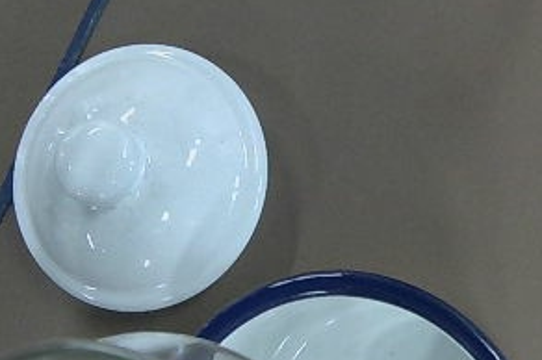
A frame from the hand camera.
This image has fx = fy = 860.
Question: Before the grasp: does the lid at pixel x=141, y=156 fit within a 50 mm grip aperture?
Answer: No.

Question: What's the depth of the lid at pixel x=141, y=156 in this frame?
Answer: About 319 mm from the camera.

